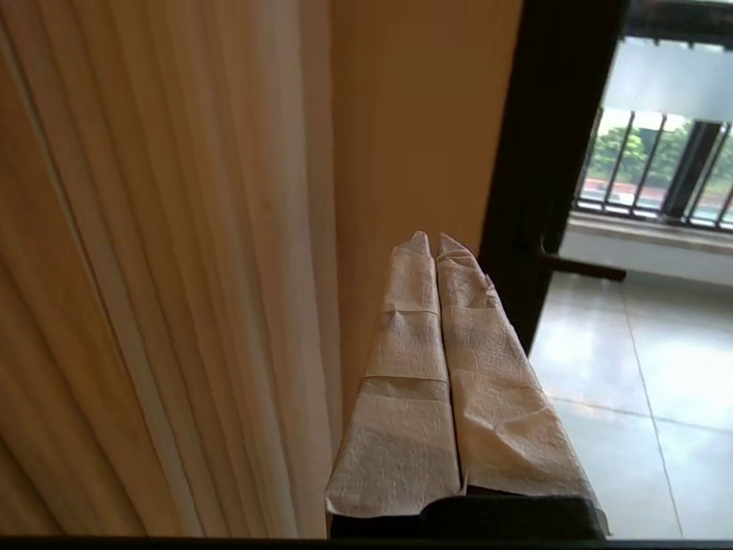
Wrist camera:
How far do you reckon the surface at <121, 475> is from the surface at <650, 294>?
2.04 metres.

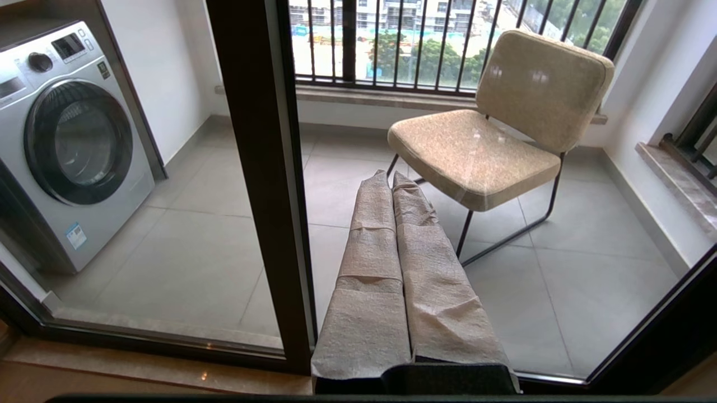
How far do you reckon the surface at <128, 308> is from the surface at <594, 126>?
2.34 metres.

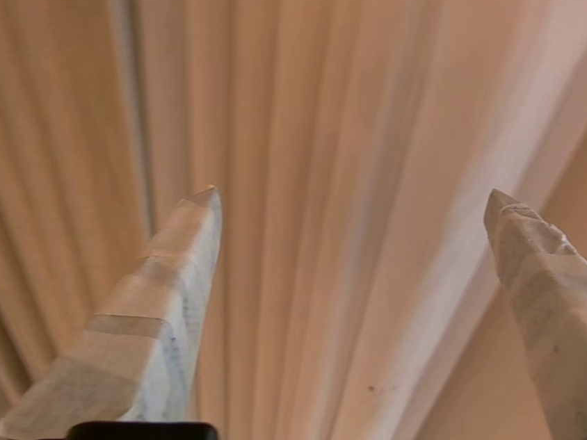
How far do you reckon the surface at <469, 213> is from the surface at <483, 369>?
0.16 metres.

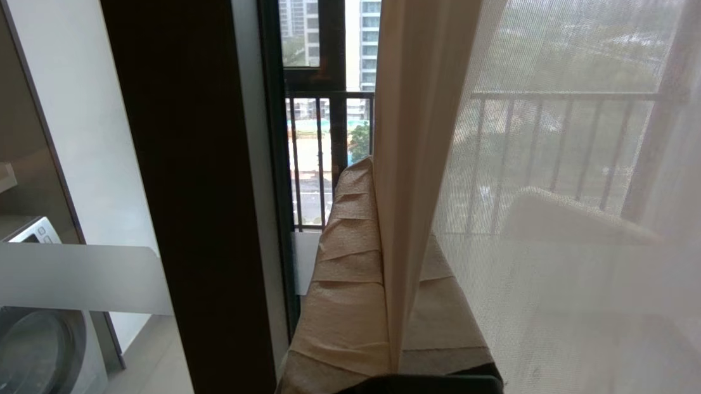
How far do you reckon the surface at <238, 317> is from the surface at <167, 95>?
0.18 metres.

